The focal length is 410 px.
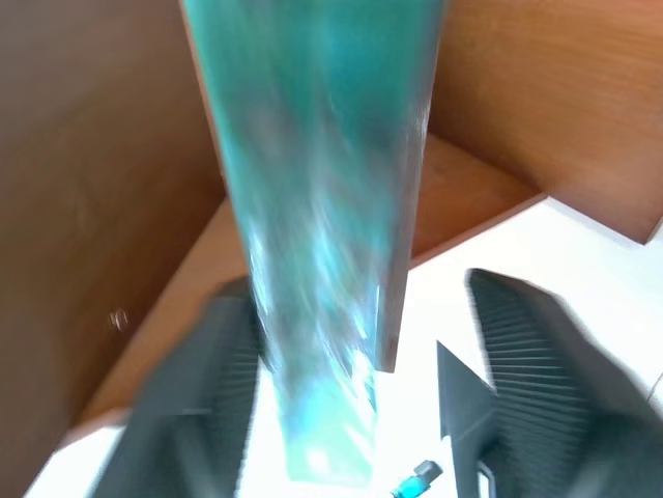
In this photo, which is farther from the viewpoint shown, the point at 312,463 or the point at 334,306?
the point at 312,463

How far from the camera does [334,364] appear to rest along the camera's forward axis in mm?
88

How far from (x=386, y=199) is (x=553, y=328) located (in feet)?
0.124

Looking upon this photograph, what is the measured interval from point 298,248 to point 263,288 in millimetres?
11

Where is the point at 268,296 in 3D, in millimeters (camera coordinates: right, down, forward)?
(-12, 8, 77)

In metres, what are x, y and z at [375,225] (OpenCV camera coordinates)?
(0.007, -0.004, 0.070)

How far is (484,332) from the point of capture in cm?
9.4

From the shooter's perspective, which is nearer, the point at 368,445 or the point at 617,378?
the point at 617,378

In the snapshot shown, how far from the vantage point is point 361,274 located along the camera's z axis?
0.074m

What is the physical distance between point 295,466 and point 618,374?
0.274ft

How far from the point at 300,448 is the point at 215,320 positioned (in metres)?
0.051

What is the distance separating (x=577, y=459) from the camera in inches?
2.46

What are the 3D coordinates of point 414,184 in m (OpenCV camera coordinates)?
(0.014, -0.011, 0.070)

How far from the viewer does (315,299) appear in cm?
7.6

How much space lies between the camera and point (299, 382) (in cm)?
9.1

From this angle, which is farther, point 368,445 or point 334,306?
point 368,445

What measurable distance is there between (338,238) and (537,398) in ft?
0.147

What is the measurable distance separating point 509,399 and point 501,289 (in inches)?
0.89

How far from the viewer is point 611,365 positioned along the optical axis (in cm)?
6.6

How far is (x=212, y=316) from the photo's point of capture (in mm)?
78

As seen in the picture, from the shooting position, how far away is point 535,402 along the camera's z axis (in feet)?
0.233
